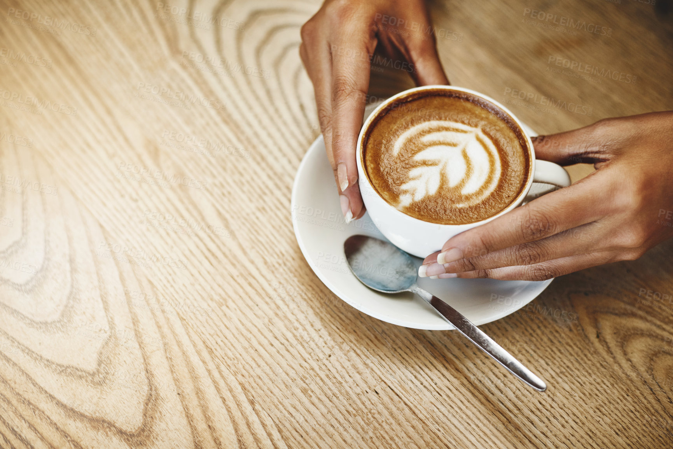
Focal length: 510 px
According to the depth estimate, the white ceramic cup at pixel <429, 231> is 24.8 centimetres from the camera.
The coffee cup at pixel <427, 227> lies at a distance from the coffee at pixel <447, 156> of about 5.0 centimetres.
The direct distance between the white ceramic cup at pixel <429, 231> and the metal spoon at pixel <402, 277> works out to 3.8 centimetres.
